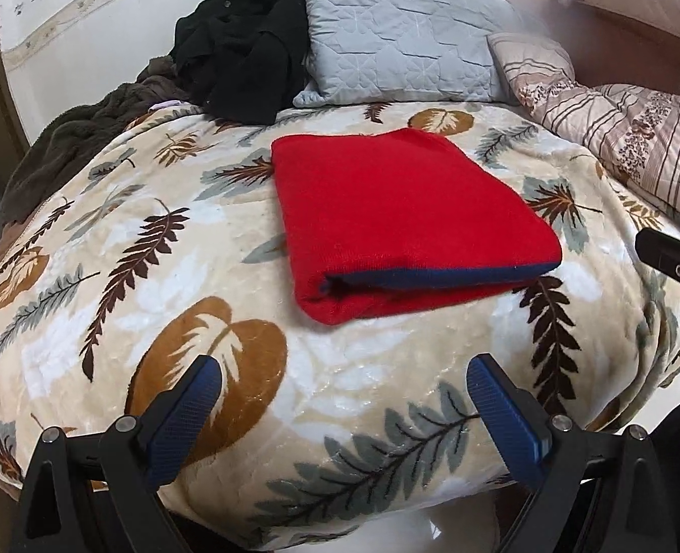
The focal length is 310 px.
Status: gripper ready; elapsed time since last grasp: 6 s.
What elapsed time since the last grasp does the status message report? The reported elapsed time since the last grasp is 6 s.
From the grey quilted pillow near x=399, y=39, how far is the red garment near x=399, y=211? 0.534 m.
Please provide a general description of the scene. The photo shows a bed covered with a cream blanket printed with brown and grey leaves. A folded piece of red fabric with a blue inner side rests on top of it. Pillows and dark, crumpled fabrics lie towards the back of the bed.
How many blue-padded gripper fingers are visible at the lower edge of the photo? Two blue-padded gripper fingers are visible.
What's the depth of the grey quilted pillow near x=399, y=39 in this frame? 0.494 m.
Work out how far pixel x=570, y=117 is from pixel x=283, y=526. 0.694 m.
